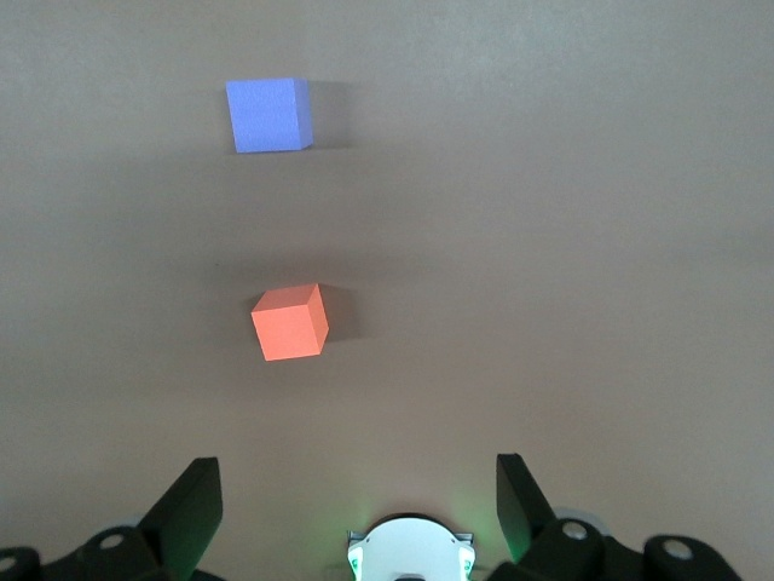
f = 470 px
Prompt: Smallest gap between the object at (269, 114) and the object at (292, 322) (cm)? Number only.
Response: 15

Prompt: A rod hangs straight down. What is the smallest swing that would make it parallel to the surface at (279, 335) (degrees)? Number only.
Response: 90

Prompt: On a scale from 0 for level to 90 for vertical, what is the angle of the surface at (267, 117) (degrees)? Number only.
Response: 1

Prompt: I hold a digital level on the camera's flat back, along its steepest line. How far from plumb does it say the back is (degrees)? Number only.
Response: 67

